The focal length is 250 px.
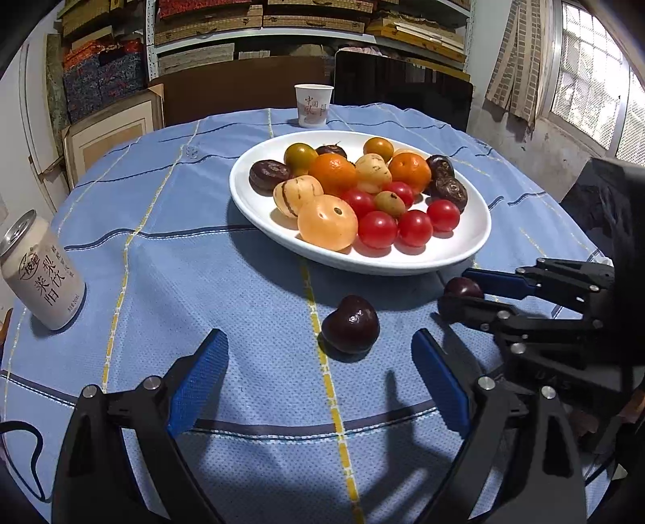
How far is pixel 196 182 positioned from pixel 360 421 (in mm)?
292

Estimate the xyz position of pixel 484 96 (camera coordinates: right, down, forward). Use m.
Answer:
(1.092, -1.113, 1.068)

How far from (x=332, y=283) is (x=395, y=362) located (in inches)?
2.77

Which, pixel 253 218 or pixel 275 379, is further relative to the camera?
pixel 253 218

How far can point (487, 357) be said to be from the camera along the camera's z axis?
139 millimetres

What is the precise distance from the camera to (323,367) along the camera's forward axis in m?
0.135

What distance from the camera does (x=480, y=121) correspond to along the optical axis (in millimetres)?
1241

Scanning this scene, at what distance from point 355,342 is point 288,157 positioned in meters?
0.191

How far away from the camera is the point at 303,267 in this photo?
0.605ft

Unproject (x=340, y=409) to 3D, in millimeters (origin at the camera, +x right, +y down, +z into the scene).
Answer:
(12, 78, 118)

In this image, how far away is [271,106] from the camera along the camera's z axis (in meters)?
1.050

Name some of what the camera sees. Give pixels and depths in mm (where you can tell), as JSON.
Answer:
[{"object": "white plate", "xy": [363, 266], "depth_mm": 140}, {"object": "pale drink can", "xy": [40, 274]}, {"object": "paper cup", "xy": [313, 106], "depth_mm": 384}]

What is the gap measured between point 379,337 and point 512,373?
0.087 meters

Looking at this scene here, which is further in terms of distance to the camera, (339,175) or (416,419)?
(339,175)

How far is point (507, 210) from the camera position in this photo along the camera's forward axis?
0.252m

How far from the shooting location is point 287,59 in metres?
0.908

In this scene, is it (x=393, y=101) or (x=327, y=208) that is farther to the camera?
(x=393, y=101)

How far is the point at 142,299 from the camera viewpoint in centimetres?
15.0
